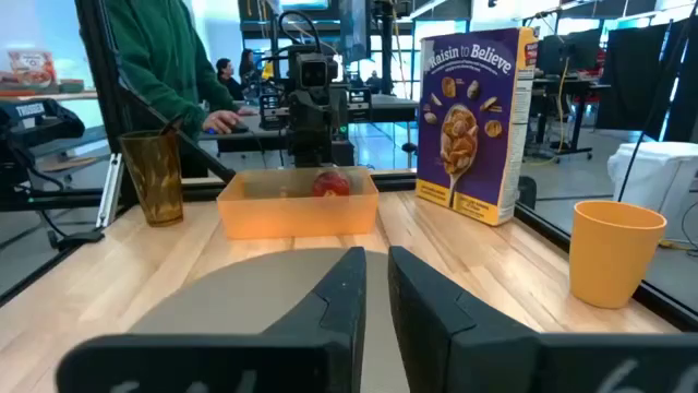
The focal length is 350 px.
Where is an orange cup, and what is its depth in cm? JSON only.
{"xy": [616, 228], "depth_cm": 34.3}
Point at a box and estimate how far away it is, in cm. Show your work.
Pixel: (478, 64)
Endpoints: (470, 216), (480, 32)
Apparent span = sqrt((480 - 470)^2 + (216 - 32)^2) = 184 px
Physical span: about 30.3 cm
Depth = focal length * physical span / apparent span = 350 * 30.3 / 184 = 57.6 cm
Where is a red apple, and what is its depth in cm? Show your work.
Pixel: (331, 185)
Endpoints: (313, 183), (349, 183)
Apparent span = 349 - 313 = 36 px
Physical span: about 6.7 cm
Depth = focal length * physical span / apparent span = 350 * 6.7 / 36 = 65.1 cm
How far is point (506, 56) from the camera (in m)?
0.517
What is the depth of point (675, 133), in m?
3.643
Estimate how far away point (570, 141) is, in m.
4.864
